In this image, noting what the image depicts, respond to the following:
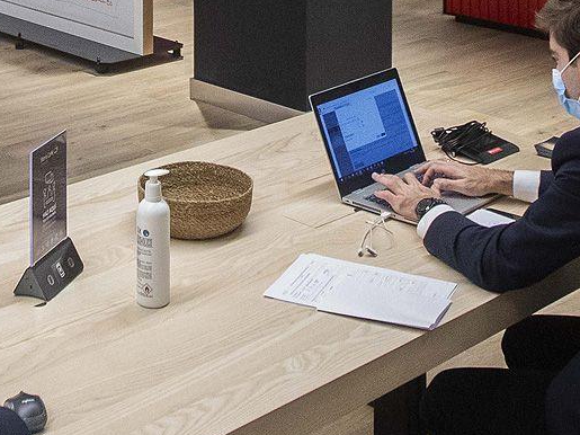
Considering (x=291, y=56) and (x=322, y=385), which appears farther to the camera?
(x=291, y=56)

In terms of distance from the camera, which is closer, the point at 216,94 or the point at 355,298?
the point at 355,298

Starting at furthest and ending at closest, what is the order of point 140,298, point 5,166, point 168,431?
1. point 5,166
2. point 140,298
3. point 168,431

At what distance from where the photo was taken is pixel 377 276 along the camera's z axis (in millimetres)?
2719

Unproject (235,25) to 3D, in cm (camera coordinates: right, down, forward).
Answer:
(-25, -89, 642)

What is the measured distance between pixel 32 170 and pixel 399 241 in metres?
0.83

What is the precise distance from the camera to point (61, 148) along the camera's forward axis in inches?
104

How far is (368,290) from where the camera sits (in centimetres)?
266

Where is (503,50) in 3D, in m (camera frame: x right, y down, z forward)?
(1.15, -0.90, 7.61)

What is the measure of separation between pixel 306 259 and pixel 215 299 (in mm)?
255

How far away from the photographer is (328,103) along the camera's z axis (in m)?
3.07

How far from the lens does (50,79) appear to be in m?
7.05

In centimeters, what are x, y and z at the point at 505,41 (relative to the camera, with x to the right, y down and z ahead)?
(119, -97, 780)

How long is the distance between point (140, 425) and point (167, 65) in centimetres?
531

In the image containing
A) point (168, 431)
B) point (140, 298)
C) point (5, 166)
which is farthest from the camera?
point (5, 166)

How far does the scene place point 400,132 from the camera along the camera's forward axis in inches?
130

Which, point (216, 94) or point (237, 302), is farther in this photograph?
point (216, 94)

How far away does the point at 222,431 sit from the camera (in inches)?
84.9

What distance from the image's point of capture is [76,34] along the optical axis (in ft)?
24.5

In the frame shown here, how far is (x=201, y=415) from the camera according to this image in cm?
220

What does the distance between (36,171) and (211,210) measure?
1.48ft

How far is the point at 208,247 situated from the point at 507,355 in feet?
2.44

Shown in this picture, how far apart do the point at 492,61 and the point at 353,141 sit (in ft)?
14.3
